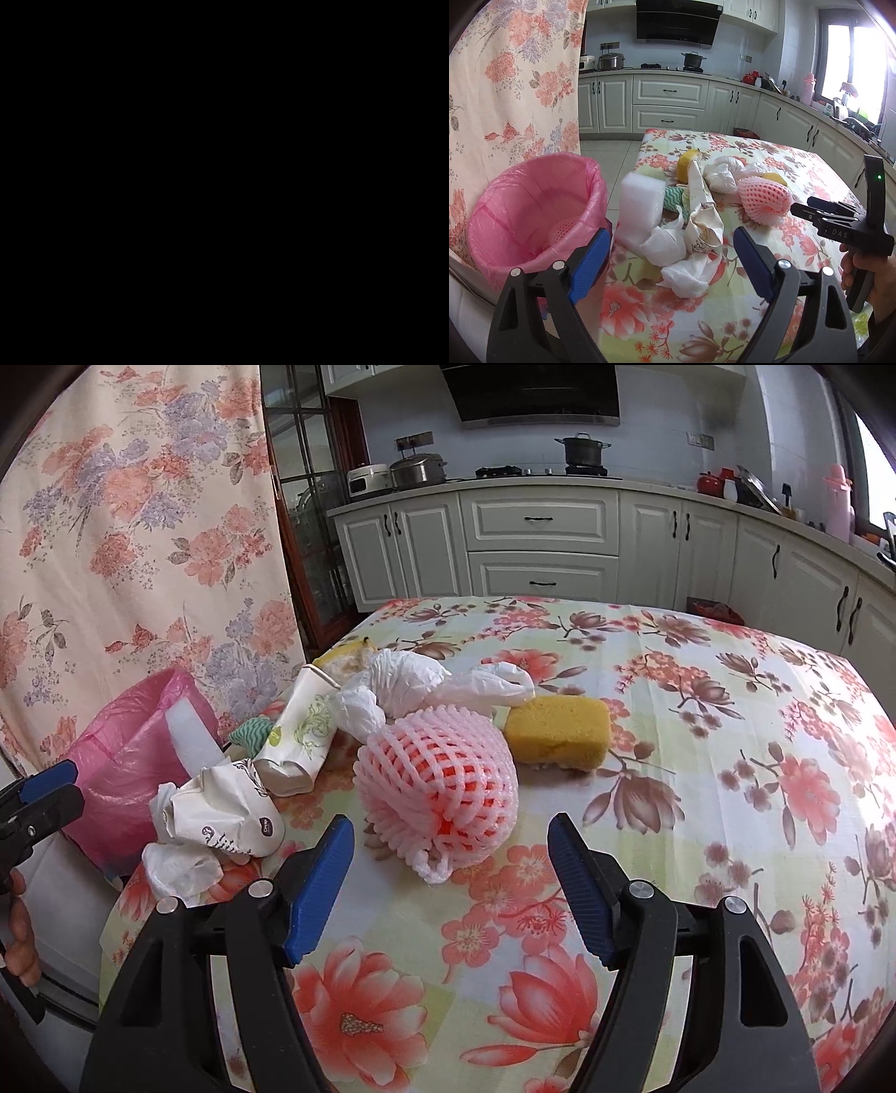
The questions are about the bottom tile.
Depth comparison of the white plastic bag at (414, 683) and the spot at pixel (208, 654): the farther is the spot at pixel (208, 654).
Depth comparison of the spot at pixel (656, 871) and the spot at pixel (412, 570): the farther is the spot at pixel (412, 570).
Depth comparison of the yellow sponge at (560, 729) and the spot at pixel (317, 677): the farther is the spot at pixel (317, 677).
